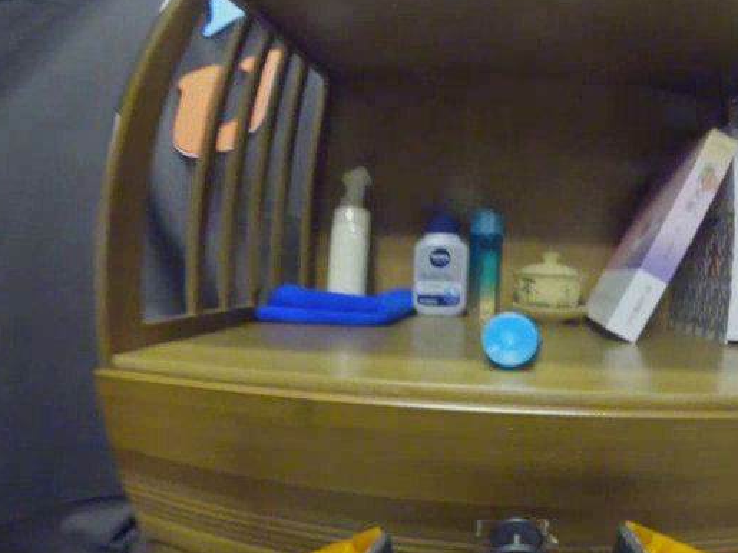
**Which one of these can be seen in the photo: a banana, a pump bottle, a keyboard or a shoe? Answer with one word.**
Bottle

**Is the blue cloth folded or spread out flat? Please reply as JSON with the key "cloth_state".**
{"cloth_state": "folded"}

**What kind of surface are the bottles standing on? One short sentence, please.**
They are standing on a brown wooden shelf.

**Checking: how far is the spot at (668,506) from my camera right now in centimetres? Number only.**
16.5

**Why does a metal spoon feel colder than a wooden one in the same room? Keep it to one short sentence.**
Metal conducts heat away from your hand faster than wood does.

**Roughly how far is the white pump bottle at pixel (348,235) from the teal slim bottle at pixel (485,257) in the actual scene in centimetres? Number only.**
16.3

